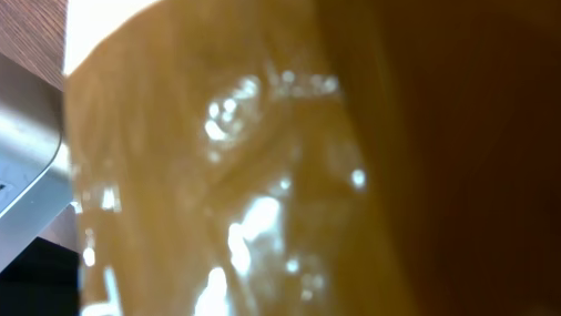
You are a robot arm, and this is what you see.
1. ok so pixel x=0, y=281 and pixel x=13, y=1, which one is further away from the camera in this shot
pixel x=13, y=1
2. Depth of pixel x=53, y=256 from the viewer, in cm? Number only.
12.3
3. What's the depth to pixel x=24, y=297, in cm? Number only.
10.5
